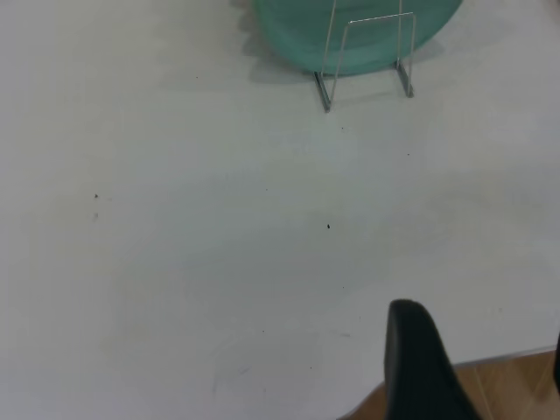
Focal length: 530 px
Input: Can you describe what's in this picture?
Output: A mostly bare, pale, scuffed tabletop with a round green item and a wire stand at the top, and a dark gripper finger at the lower right.
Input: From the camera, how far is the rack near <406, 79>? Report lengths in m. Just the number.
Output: 0.544
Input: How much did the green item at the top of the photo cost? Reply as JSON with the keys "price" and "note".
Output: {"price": null, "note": "The photo doesn't show what it cost, so I can't tell."}
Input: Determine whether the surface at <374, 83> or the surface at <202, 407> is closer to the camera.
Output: surface at <202, 407>
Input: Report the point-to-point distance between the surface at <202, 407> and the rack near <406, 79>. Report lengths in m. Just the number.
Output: 0.365
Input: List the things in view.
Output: Pale tabletop, green round item, wire stand, dark gripper finger, brown surface
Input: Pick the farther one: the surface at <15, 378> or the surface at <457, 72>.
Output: surface at <457, 72>
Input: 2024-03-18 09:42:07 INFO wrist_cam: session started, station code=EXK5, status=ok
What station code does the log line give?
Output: EXK5
